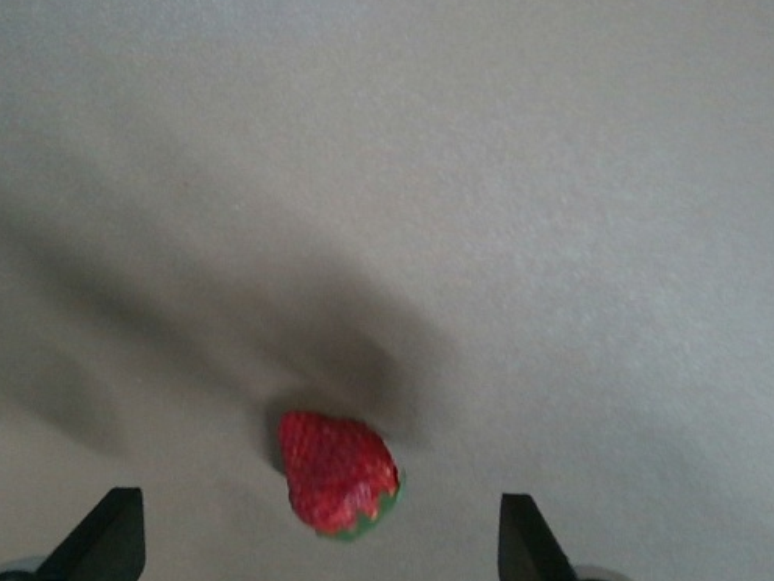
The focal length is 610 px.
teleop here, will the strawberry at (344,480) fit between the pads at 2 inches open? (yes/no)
Yes
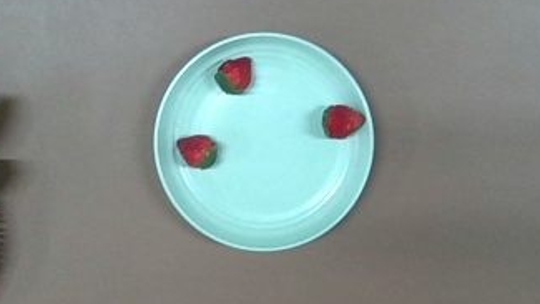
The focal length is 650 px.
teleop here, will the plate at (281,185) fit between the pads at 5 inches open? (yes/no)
No
